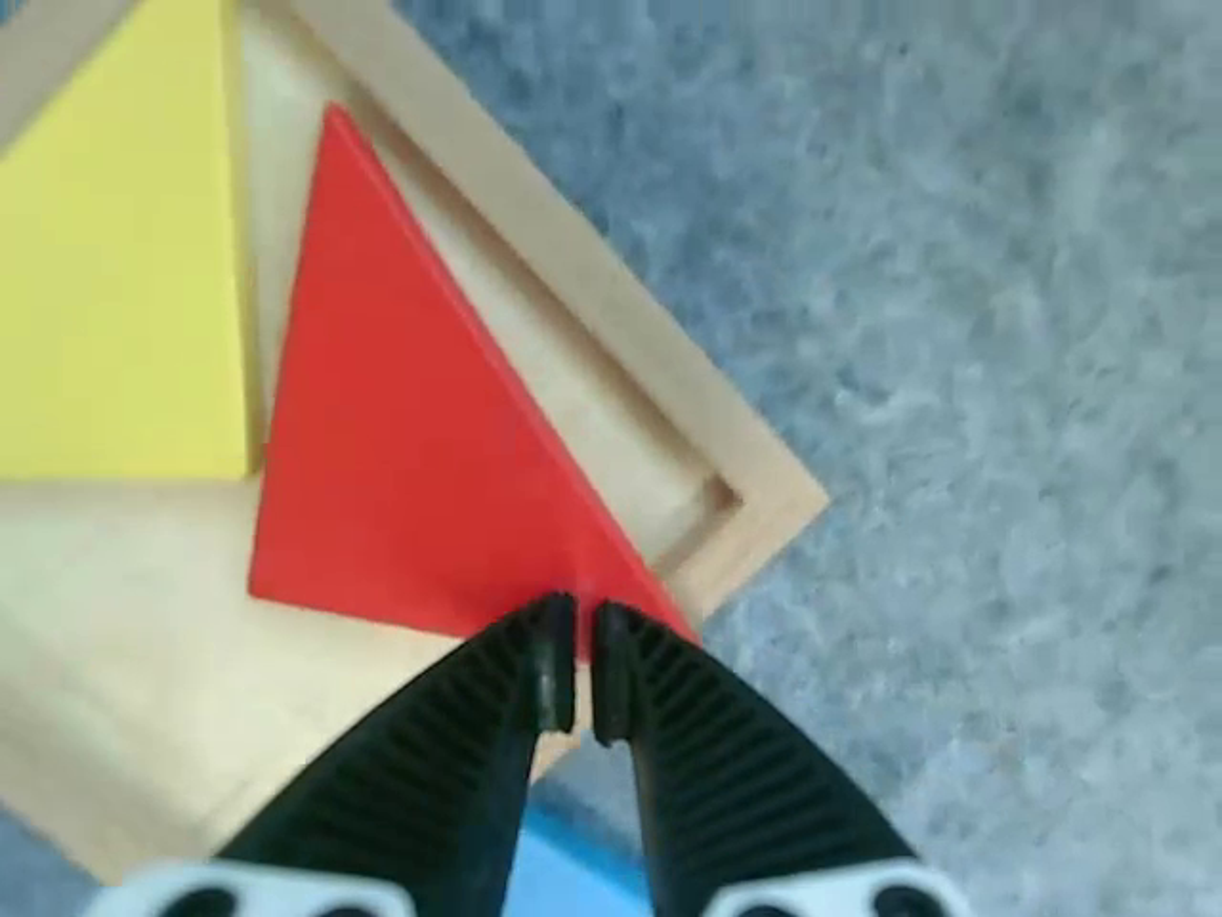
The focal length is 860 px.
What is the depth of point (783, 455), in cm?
12.3
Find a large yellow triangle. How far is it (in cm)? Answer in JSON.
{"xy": [125, 329], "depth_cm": 11.1}
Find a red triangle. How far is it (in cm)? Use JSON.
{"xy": [430, 505], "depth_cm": 11.8}
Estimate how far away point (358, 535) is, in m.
0.119
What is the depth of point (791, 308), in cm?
12.7
